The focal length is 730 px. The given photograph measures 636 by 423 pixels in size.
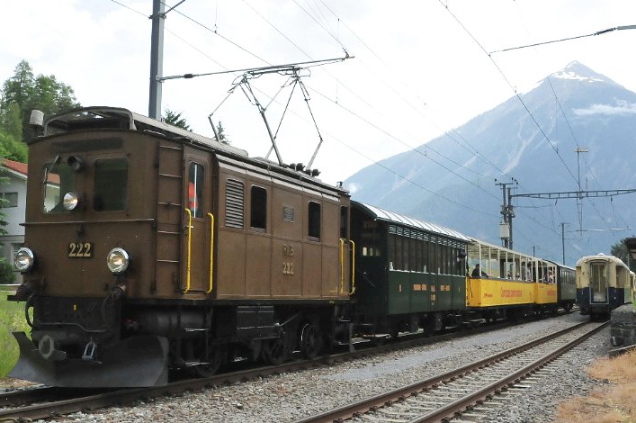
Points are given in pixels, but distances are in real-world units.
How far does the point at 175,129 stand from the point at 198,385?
3670 mm

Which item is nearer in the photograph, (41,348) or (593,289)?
(41,348)

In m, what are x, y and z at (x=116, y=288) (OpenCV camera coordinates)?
(-2.53, 0.97, 9.18)

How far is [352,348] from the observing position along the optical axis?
15.8 m

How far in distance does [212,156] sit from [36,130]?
2.66m

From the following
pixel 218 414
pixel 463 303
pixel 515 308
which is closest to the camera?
pixel 218 414

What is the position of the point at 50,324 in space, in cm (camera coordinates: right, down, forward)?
(-349, 147, 952)

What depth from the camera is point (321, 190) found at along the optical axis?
14.3m

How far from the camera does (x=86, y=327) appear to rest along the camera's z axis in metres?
9.39

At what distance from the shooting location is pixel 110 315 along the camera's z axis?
30.2 feet

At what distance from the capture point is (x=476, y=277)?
2472 cm

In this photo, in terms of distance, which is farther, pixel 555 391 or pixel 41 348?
pixel 555 391

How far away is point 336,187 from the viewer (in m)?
15.4

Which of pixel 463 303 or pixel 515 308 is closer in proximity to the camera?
pixel 463 303

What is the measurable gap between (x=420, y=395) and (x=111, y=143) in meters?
5.58

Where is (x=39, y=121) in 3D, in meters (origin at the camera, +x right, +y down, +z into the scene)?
(-4.01, -1.29, 10.39)

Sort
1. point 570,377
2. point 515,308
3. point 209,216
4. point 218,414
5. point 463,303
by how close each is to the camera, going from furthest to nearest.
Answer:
point 515,308 → point 463,303 → point 570,377 → point 209,216 → point 218,414

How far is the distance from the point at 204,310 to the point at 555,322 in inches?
996

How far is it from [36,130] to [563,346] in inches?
522

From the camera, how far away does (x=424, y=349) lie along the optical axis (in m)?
17.8

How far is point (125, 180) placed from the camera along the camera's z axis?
970 cm

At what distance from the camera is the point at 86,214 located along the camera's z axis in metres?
9.86

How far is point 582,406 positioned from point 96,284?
6589 millimetres
